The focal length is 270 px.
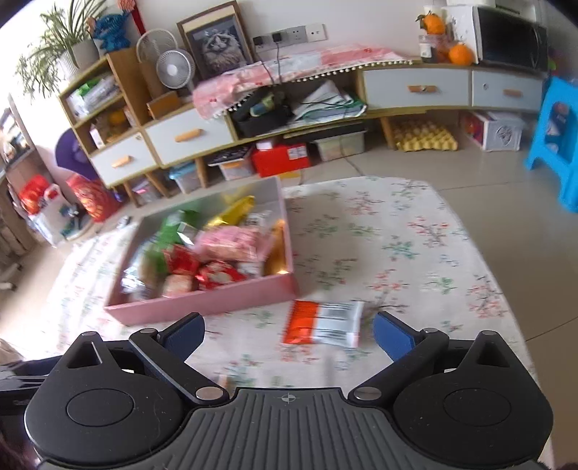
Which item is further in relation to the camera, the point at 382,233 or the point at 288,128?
the point at 288,128

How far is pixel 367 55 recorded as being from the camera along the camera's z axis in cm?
77.8

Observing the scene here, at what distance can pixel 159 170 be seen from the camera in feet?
3.834

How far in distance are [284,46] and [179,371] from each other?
127.0 cm

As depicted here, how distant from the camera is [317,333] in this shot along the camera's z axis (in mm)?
247

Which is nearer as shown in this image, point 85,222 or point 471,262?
point 471,262

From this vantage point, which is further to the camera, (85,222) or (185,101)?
(85,222)

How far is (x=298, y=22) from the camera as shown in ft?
2.823

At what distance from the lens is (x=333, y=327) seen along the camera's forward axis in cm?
24.6

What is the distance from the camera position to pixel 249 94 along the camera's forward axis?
87.9cm

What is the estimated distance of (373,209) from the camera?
359mm

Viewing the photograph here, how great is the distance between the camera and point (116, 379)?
53 mm

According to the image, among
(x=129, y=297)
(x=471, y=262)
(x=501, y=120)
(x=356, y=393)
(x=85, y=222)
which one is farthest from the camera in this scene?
(x=85, y=222)

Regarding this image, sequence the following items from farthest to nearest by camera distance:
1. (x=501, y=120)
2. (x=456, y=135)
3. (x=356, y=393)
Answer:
(x=456, y=135) → (x=501, y=120) → (x=356, y=393)

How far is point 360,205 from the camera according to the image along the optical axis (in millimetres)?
371

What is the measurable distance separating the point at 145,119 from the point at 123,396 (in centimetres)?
124.3

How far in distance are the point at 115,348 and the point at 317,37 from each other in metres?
1.292

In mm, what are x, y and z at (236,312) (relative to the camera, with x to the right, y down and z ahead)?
(-60, 71, 294)

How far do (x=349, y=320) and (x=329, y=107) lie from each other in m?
0.883

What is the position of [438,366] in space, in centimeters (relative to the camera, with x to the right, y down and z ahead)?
(5.0, 3.9, 7.4)

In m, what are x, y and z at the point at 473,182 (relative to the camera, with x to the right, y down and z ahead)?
(0.685, -0.251, 0.815)

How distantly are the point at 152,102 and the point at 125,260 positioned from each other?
875mm

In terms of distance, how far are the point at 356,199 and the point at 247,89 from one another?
749 millimetres
